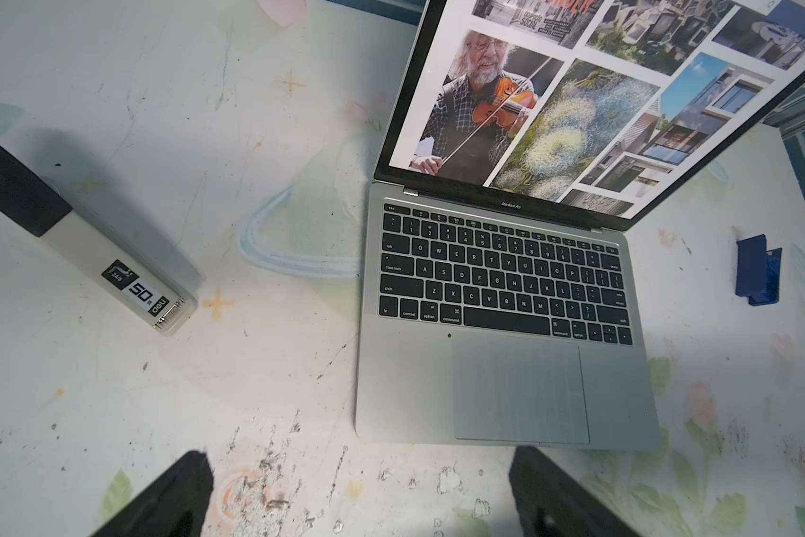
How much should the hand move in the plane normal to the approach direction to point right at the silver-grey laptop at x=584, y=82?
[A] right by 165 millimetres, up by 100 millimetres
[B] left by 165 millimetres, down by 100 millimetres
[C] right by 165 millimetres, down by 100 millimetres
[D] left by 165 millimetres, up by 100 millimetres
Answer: [A]
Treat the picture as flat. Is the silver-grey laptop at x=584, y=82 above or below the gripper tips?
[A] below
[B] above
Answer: [B]
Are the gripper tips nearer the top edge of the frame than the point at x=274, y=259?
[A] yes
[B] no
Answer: [B]
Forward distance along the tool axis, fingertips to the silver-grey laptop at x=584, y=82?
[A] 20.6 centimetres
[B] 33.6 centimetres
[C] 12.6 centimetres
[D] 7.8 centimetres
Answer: [A]
